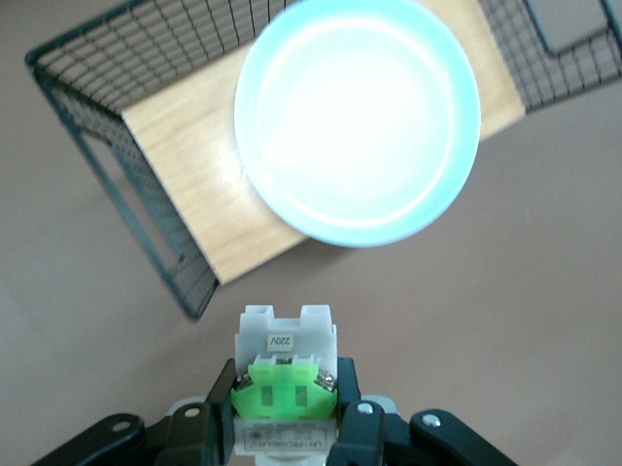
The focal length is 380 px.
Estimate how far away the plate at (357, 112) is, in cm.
28.8
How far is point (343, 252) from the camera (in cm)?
46.6
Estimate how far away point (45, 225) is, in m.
0.419
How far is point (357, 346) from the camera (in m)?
0.479
